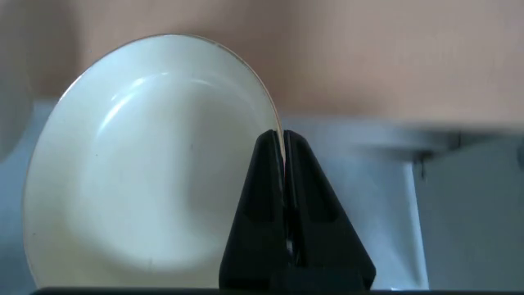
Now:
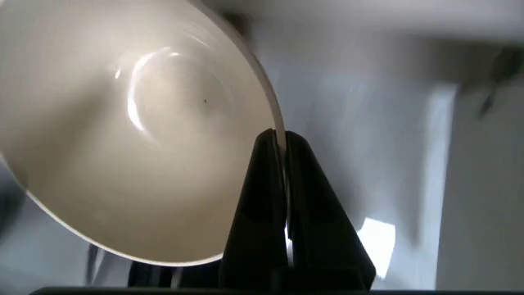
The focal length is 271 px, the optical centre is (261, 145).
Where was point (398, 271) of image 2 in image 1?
out of view
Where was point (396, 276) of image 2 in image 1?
out of view
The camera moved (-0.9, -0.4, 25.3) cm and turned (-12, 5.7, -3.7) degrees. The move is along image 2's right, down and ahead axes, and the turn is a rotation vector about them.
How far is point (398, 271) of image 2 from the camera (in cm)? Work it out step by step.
Same point in image 1: out of view, so can't triangulate
Depth ≈ 59.4 cm
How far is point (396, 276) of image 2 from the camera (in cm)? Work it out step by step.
Same point in image 1: out of view, so can't triangulate
Depth ≈ 59.6 cm
